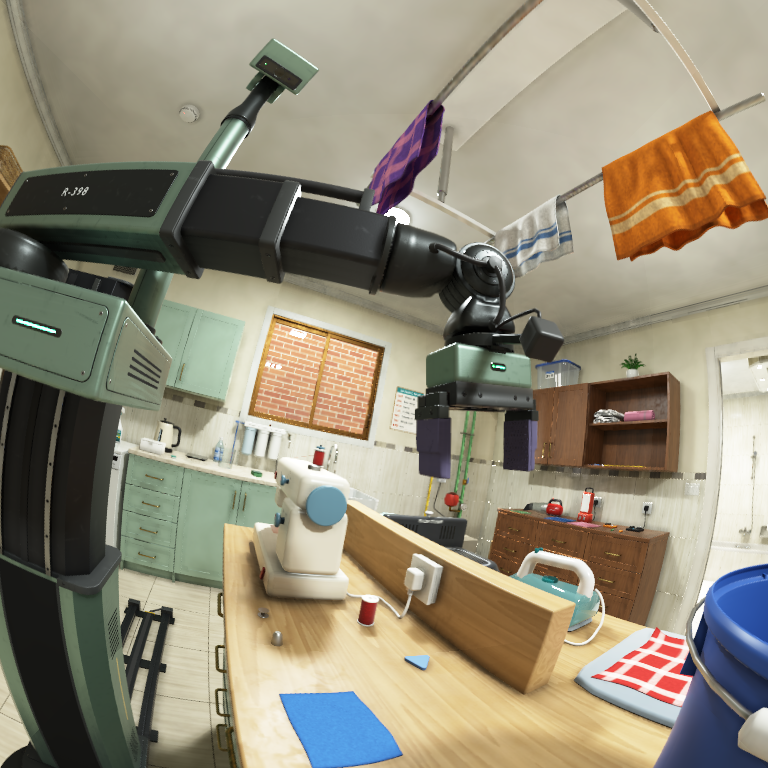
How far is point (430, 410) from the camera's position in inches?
11.35

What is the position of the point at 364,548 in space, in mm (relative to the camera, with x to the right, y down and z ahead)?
(-54, 459, 885)

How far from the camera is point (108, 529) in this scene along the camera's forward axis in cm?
159.4

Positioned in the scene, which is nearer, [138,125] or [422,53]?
[422,53]

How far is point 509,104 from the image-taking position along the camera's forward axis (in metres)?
1.003

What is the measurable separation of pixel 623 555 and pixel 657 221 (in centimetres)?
207.5

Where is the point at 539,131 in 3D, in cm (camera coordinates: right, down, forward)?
(66.7, -108.3, 109.2)

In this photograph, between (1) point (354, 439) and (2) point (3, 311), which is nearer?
(2) point (3, 311)

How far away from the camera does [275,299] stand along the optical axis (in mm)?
2867

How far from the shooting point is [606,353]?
264.7 centimetres

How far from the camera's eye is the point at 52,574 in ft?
1.000

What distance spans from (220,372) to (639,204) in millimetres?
2545

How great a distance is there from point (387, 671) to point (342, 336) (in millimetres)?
2878

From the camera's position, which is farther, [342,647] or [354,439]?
[354,439]

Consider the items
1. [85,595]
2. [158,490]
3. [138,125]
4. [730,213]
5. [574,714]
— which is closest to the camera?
[574,714]

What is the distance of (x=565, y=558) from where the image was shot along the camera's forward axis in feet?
2.090

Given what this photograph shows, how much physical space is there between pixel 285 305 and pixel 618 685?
3.107 metres

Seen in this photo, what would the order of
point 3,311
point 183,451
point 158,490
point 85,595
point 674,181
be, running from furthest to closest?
point 183,451 → point 158,490 → point 674,181 → point 85,595 → point 3,311

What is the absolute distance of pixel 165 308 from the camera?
2189 millimetres

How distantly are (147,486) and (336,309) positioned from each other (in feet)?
7.141

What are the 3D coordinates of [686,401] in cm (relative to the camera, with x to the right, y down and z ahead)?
(224.3, 13.0, 185.6)

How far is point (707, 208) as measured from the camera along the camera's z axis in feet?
1.351

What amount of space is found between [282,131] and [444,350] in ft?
5.521
